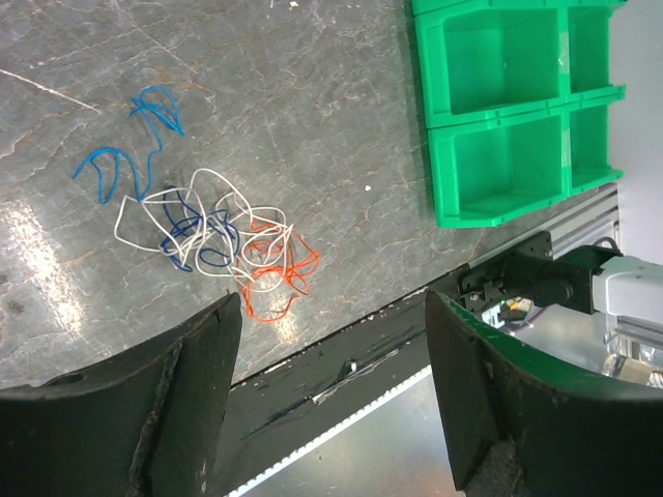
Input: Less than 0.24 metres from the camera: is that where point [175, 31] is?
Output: No
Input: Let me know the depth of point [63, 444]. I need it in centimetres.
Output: 5 centimetres
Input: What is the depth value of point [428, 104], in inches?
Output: 18 inches
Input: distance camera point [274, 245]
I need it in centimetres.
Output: 43 centimetres
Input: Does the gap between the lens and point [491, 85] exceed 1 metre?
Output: No
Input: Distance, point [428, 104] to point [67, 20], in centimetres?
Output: 35 centimetres
